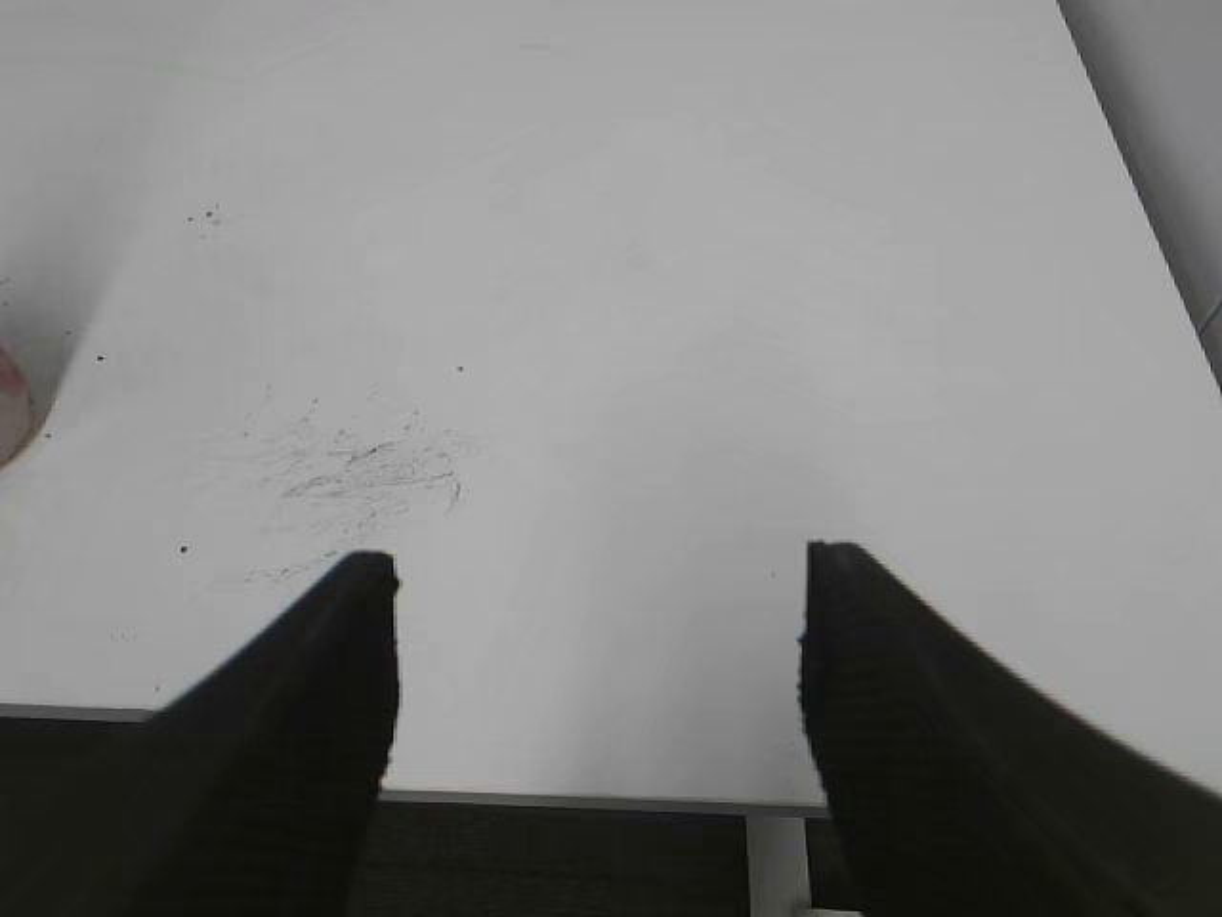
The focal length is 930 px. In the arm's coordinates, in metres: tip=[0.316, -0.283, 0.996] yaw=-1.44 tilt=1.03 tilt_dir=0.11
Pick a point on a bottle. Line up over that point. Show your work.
Bottle: pixel (10, 405)
Going straight down, the gripper lands at: (572, 900)
Error right in the picture ≈ -0.238 m
Error up in the picture ≈ 0.191 m
Picture right, in the arm's axes = (cos(yaw), sin(yaw)) = (cos(-1.44), sin(-1.44)) = (0.130, -0.991)
Picture up, in the arm's axes = (-sin(yaw), cos(yaw)) = (0.991, 0.130)
Move = error right × picture right + error up × picture up = -0.238 × (0.130, -0.991) + 0.191 × (0.991, 0.130) = (0.158, 0.261) m
Goal = tip + move = (0.316, -0.283) + (0.158, 0.261) = (0.474, -0.022) m
Length of the move = √(0.158² + 0.261²) = 0.305 m
Lined up to begin with (within 0.02 m)? 0.305 ≥ 0.02, so no
